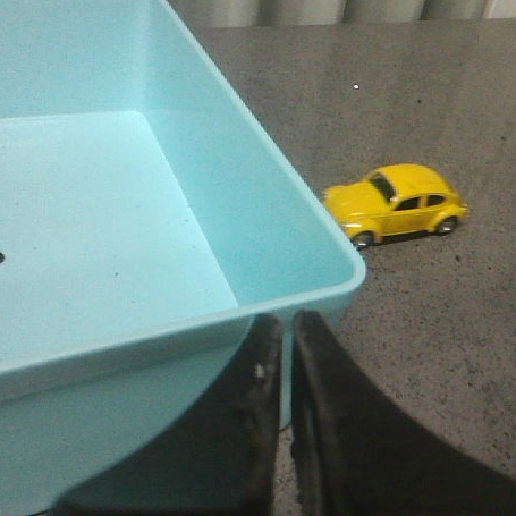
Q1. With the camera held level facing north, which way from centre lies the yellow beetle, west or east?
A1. East

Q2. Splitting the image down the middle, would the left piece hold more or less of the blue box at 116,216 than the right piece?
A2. More

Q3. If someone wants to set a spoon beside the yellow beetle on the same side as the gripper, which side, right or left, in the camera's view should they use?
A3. Left

